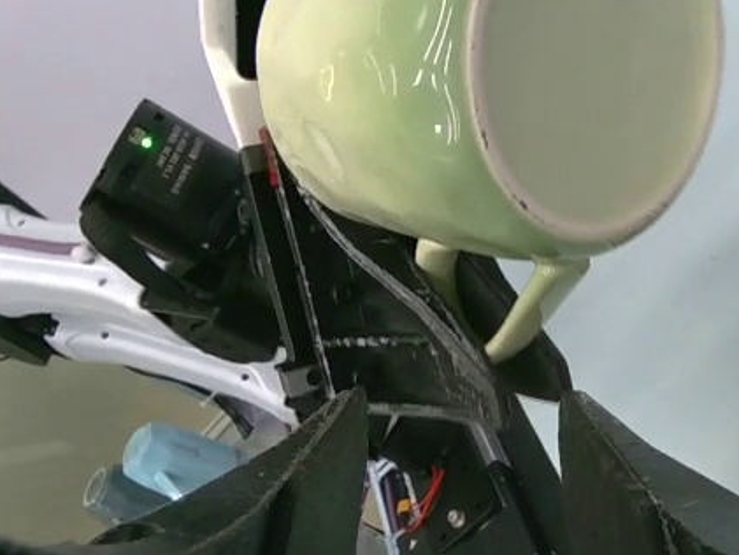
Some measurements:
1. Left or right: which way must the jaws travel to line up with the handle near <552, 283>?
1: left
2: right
2
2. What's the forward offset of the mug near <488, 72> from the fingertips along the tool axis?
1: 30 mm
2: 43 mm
1
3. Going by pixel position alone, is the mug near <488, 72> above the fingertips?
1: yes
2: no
1
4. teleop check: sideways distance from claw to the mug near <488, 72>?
5 mm right.
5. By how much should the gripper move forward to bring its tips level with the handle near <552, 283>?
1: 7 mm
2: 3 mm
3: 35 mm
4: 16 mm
3
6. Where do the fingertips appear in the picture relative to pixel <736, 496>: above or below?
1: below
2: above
2
